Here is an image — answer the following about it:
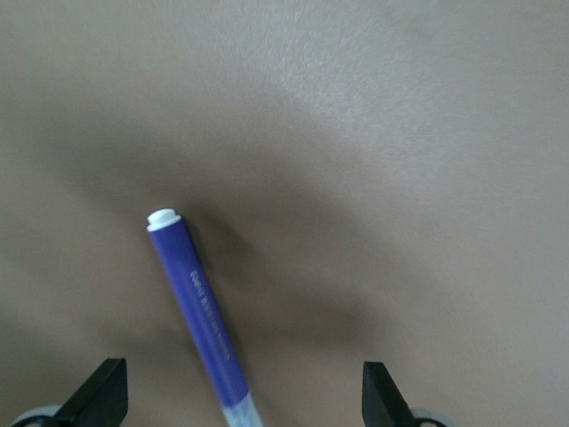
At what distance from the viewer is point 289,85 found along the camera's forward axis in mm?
164

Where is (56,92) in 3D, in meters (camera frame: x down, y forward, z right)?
(-0.051, 0.165, -0.097)

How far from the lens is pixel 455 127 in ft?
0.550

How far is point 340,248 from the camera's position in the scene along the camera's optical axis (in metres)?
0.180

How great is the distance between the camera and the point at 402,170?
17.2 cm

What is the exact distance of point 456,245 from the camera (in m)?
0.179

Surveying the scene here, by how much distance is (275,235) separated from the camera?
17.9cm

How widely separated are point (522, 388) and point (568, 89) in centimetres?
13.9

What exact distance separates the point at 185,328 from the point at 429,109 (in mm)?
148

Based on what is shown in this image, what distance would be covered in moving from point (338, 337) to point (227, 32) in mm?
144

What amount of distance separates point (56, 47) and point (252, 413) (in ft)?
0.619

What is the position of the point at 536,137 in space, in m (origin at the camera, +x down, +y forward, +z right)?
(-0.031, 0.168, 0.104)

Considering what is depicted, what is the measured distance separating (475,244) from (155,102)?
5.99 inches

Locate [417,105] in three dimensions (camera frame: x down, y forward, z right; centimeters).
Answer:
(-4.4, 16.6, 5.5)

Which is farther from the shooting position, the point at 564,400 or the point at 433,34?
the point at 564,400

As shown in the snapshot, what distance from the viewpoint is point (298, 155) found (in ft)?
0.560

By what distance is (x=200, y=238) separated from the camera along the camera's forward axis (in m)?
0.180

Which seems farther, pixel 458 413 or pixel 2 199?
pixel 458 413

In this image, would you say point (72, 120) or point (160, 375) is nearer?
point (72, 120)

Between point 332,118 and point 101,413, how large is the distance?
13.7 centimetres

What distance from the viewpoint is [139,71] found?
163 mm
